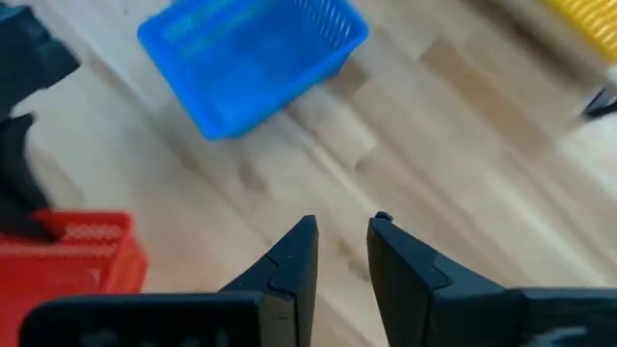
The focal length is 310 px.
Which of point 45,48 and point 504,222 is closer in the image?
point 45,48

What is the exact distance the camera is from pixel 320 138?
29.1 centimetres

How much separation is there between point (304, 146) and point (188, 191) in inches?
4.39

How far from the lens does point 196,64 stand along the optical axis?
29.6cm

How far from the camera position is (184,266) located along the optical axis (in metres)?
0.271

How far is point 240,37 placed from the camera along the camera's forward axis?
0.991 feet

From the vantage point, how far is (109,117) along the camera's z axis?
0.946ft

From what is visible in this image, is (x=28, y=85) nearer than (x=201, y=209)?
Yes

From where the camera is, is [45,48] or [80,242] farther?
[80,242]

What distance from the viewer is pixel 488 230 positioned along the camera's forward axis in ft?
0.930

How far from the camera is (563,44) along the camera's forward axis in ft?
0.920

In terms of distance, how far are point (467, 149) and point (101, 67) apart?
1.165 feet

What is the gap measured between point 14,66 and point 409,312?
0.614 ft

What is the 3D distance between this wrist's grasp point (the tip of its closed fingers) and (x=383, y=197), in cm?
18.3

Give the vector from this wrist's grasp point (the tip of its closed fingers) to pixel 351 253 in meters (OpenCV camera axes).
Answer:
(0.022, 0.052, 0.168)

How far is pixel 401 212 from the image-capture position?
28.3cm

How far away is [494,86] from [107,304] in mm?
349

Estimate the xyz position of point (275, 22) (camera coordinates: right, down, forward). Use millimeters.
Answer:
(-38, -148, 305)

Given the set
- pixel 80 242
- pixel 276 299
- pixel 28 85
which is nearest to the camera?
pixel 276 299

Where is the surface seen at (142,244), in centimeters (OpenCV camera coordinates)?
(-15.1, 6.1, 27.3)

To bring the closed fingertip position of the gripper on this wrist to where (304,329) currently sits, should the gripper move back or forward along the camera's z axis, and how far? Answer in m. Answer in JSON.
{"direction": "back", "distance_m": 0.040}

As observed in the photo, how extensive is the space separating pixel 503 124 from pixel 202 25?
294 mm

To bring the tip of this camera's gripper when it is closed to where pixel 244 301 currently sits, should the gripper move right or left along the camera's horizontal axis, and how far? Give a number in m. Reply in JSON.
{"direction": "left", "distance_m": 0.018}

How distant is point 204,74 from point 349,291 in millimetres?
239

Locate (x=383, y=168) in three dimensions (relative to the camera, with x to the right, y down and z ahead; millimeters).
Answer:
(63, -6, 289)

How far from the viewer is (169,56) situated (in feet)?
0.898

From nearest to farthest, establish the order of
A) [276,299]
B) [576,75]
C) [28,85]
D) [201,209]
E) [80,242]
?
[276,299], [28,85], [80,242], [201,209], [576,75]
